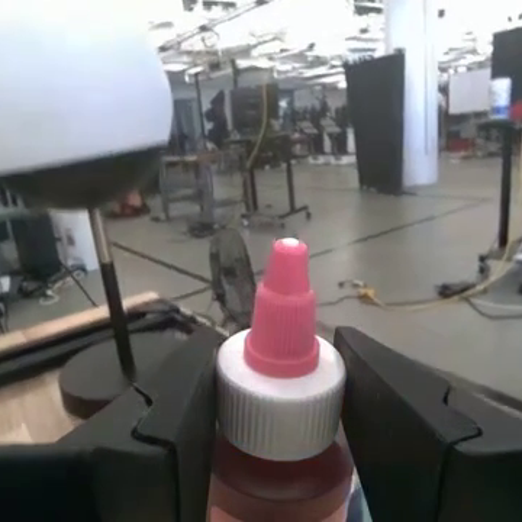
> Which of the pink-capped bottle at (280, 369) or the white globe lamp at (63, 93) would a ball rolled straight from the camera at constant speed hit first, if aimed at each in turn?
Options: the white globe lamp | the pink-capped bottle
the pink-capped bottle
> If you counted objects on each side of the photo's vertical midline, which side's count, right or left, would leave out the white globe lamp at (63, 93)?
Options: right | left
right
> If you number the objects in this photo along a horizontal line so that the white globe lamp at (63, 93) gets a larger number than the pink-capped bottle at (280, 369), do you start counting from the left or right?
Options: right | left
right
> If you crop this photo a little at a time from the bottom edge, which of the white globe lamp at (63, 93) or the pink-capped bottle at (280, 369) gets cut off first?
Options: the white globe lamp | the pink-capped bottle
the pink-capped bottle
